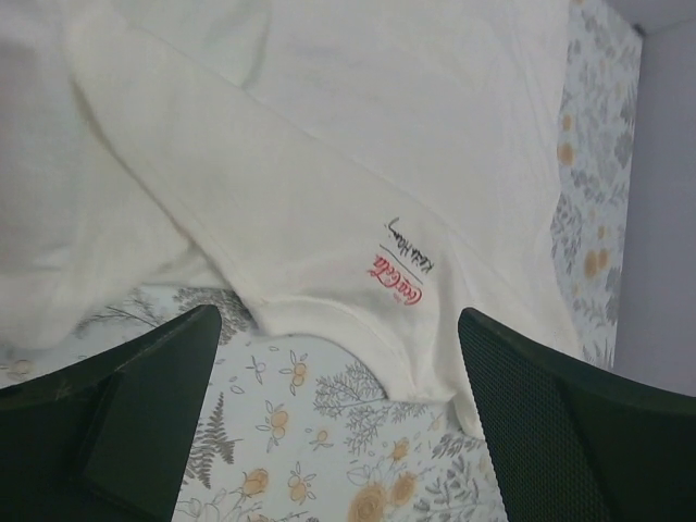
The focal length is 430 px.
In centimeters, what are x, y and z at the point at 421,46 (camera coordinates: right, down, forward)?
(7.0, -18.8, 36.3)

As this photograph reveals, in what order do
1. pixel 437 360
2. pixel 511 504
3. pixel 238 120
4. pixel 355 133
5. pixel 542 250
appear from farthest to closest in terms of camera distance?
pixel 542 250 → pixel 437 360 → pixel 355 133 → pixel 238 120 → pixel 511 504

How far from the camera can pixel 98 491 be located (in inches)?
3.05

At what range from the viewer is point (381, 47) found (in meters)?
0.34

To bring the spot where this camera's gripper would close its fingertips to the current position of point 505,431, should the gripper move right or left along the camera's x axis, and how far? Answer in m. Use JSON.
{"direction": "right", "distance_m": 0.043}

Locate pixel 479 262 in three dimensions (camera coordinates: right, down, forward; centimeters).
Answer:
(14.0, -0.2, 42.6)

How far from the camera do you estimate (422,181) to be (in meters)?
0.37

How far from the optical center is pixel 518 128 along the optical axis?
45.7 centimetres

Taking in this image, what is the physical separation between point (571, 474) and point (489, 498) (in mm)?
457

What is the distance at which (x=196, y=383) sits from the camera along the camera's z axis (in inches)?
5.06

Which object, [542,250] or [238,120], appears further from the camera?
[542,250]

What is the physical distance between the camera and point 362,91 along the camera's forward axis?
1.074 feet

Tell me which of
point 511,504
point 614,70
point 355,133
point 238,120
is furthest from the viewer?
point 614,70

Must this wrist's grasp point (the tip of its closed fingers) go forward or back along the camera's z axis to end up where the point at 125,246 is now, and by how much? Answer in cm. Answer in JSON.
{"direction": "forward", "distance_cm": 8.4}

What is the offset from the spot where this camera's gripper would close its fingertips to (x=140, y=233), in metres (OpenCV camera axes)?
(-0.110, -0.036, 0.088)

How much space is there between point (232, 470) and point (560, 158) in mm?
493

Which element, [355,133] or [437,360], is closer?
[355,133]

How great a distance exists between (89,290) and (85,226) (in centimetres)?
3.4

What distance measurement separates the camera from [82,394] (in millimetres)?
73

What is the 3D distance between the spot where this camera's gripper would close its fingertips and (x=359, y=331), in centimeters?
19.0

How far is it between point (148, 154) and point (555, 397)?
9.14 inches

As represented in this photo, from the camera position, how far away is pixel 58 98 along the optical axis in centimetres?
21.1

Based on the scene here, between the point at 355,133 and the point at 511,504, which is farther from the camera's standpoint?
the point at 355,133

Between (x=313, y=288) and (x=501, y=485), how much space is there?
0.21 m

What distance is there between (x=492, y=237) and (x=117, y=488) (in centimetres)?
41.3

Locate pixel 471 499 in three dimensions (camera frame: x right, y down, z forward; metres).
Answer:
(0.137, 0.244, 0.438)

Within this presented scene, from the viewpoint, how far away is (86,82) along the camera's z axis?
21.8 cm
